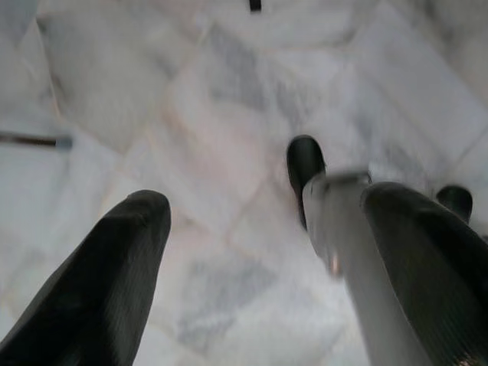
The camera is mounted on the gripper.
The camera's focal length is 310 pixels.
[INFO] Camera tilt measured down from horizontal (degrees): 83 degrees
